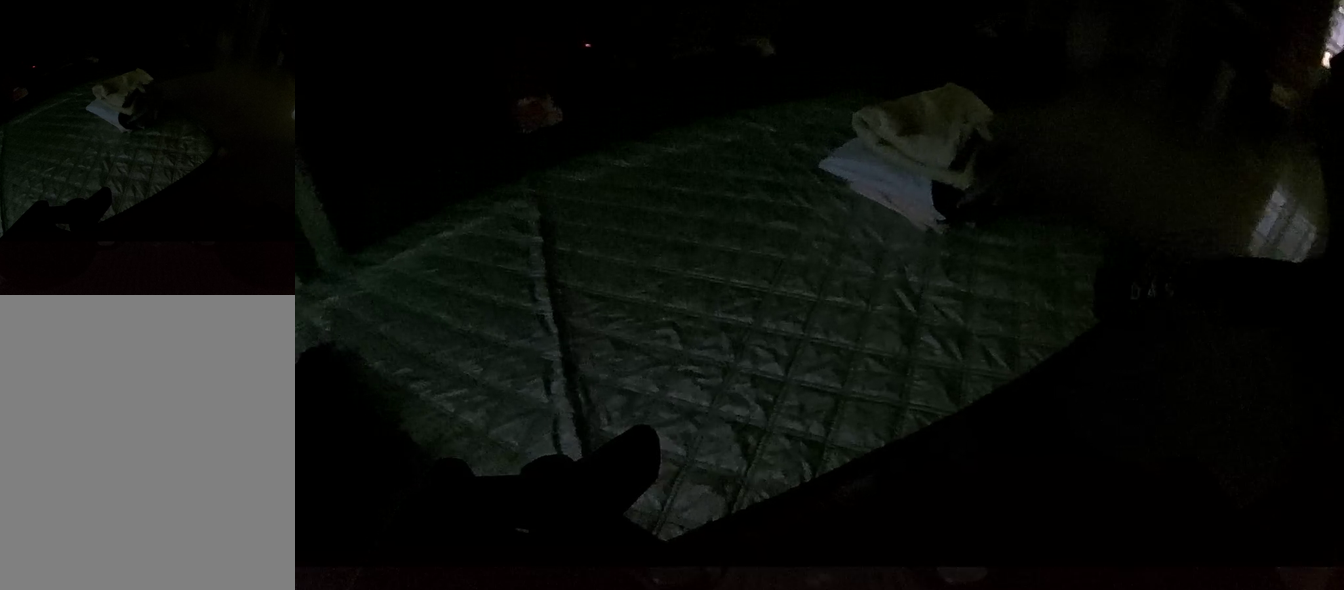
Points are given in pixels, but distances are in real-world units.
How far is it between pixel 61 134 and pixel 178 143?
0.393 metres

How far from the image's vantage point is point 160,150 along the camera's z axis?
473mm

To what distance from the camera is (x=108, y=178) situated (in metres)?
0.415

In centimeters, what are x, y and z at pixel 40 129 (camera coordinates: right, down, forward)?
(-41.9, -7.1, 56.4)

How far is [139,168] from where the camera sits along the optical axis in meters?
0.434

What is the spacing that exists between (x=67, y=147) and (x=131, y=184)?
0.250m

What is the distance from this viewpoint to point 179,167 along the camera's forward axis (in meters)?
0.431

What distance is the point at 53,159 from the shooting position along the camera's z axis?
46.1cm

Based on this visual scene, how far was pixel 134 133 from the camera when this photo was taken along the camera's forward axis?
52.4cm

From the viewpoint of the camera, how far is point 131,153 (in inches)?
18.41

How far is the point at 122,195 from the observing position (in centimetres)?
38.2

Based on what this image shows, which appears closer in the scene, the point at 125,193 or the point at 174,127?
the point at 125,193

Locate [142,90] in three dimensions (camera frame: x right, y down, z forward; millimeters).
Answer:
(-16, -164, 468)

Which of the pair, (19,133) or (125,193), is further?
(19,133)

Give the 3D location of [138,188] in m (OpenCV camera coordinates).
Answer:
(-0.021, 0.097, 0.394)

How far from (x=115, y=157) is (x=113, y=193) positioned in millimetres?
108

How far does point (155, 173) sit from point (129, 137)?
0.150 m

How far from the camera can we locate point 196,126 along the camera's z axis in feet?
1.771

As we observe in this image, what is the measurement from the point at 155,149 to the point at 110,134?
6.13 inches

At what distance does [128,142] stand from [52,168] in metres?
0.242
